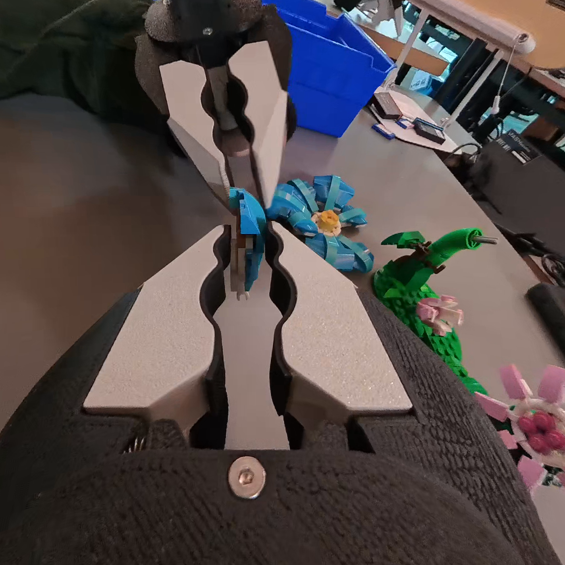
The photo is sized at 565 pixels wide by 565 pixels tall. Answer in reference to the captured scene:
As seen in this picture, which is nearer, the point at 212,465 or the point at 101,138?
the point at 212,465

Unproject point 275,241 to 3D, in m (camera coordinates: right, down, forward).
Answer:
(-0.004, -0.016, 0.120)

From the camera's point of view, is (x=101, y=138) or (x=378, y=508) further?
(x=101, y=138)

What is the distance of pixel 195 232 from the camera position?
234 mm

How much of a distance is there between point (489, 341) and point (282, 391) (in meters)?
0.278

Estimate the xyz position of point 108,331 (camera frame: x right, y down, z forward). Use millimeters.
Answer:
(-45, 12, 78)

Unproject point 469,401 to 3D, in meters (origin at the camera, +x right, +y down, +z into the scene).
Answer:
(0.037, 0.024, 0.072)

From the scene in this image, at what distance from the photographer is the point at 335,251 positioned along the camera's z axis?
0.246 metres

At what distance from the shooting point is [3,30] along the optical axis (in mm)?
206

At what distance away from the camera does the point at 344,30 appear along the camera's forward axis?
457 mm

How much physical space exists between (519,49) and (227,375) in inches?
22.64

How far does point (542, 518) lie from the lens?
0.706 feet

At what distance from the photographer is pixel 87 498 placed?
0.157 feet

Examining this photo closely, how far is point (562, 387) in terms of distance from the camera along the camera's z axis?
171mm

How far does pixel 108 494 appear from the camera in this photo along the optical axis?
0.049 m

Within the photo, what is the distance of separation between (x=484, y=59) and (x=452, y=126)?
1.578m

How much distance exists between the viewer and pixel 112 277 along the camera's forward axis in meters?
0.186

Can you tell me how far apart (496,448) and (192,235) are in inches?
8.19

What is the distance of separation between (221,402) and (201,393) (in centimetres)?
10.7

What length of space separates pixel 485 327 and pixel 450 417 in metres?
0.276
